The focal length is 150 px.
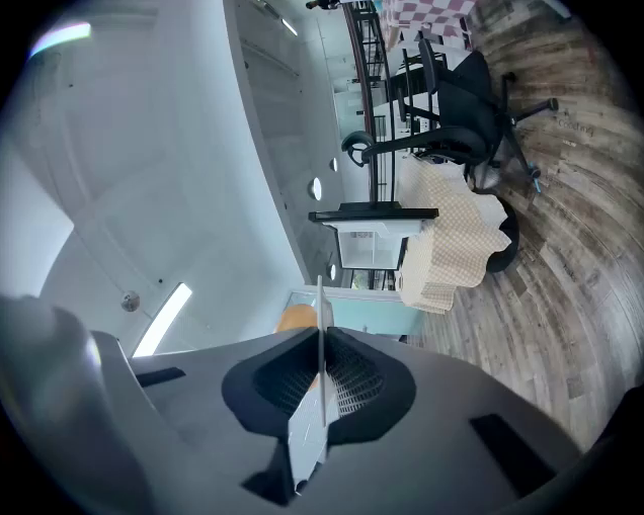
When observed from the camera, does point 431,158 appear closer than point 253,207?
Yes

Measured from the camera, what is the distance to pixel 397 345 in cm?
7.4

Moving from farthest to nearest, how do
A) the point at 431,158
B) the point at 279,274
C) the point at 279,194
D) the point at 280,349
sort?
the point at 279,274 → the point at 279,194 → the point at 431,158 → the point at 280,349

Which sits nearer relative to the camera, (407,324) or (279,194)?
(279,194)

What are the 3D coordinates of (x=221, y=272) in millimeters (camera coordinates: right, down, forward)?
(-1849, 287, 2517)

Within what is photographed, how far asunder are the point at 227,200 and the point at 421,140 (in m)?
2.382

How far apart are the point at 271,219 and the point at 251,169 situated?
0.690 meters

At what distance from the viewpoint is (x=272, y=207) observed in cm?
187.2

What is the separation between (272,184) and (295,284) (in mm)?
1813

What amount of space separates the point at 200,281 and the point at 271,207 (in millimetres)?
1745

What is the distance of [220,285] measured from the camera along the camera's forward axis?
247.6 centimetres

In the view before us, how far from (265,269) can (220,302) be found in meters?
1.045

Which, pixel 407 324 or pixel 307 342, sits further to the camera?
pixel 407 324

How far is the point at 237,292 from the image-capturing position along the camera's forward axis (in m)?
2.752

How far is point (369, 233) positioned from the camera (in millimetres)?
1179

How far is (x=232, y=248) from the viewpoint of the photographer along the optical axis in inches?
104.08

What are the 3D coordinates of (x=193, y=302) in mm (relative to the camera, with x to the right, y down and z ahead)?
(-2041, 722, 1984)

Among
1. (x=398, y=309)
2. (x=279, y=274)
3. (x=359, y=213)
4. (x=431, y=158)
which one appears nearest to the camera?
(x=359, y=213)

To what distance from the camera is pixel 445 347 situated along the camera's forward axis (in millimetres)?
1417

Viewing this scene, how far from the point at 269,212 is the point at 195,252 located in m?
1.450

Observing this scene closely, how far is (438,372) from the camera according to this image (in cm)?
4.7

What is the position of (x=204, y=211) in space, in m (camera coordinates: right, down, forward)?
(-1.934, -0.735, 2.086)

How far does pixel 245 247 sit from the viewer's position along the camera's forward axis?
8.392ft
